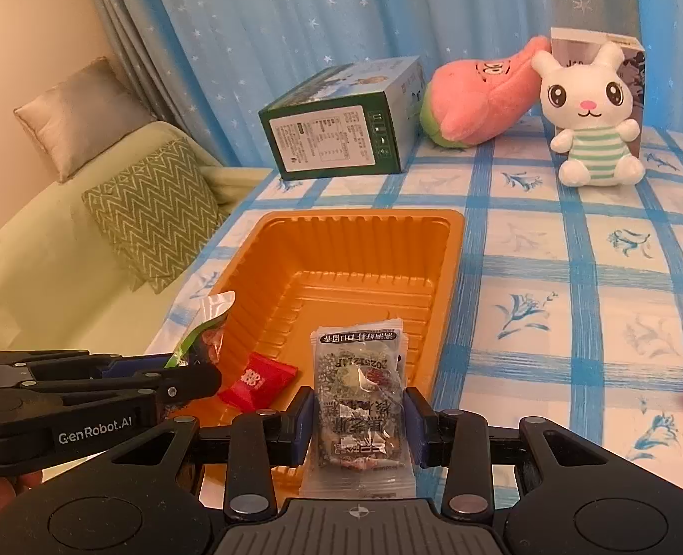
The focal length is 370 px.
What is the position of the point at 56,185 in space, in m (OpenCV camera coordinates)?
(-0.970, -0.335, 0.974)

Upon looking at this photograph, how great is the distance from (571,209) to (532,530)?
0.426 meters

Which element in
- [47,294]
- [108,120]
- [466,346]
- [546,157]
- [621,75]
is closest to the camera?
[466,346]

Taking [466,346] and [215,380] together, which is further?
[466,346]

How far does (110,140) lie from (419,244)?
126.3cm

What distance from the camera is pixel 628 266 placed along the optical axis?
295 mm

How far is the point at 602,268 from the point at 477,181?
211 millimetres

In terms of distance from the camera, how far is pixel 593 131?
1.141 feet

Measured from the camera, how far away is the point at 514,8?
1.782 ft

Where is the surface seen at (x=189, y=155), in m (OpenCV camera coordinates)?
(-0.512, -0.417, 1.149)

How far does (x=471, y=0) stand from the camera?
566 millimetres

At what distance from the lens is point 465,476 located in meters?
0.063

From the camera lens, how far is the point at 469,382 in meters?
0.273

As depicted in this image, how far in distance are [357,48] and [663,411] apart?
87.2cm

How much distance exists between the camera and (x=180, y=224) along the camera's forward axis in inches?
44.29

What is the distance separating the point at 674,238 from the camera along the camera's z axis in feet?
0.971

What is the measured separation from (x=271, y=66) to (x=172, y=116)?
0.556m

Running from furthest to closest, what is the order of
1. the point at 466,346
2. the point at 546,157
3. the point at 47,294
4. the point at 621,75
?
the point at 47,294 > the point at 546,157 > the point at 621,75 > the point at 466,346

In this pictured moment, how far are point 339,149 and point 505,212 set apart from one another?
0.255 meters

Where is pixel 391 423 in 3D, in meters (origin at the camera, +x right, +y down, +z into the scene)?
(0.018, 0.053, 0.130)

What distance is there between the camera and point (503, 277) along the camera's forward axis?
33.5cm

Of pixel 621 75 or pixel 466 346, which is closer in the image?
pixel 466 346

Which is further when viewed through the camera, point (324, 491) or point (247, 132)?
point (247, 132)
